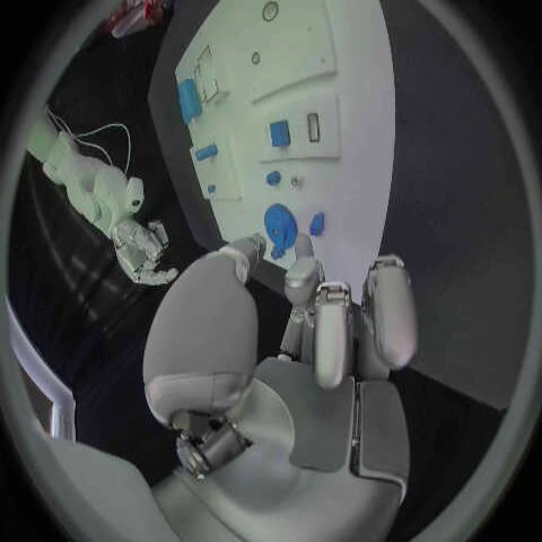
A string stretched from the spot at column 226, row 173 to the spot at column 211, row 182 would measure 6.7 centimetres.
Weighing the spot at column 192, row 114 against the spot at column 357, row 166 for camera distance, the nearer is the spot at column 357, row 166.
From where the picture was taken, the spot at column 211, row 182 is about 30.0 centimetres away.
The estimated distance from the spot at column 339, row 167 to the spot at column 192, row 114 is 26.2 centimetres.
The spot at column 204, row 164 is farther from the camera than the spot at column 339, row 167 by 13.7 centimetres.
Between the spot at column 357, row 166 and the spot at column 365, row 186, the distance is 1.9 centimetres.
